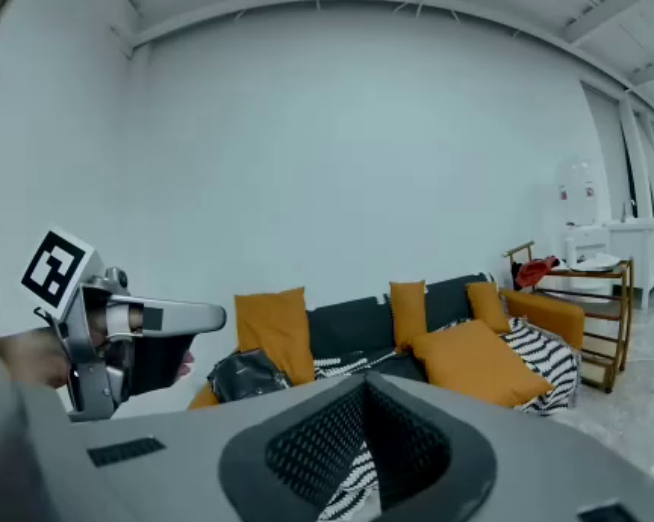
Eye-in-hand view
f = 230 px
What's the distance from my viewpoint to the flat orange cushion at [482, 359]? 0.69 metres
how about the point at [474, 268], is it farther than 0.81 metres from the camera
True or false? True
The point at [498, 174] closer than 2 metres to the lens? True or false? True
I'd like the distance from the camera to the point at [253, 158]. 1.26 metres
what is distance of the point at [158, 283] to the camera 1.28 metres
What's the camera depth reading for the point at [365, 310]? 1.23 metres
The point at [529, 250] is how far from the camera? 1.17 metres
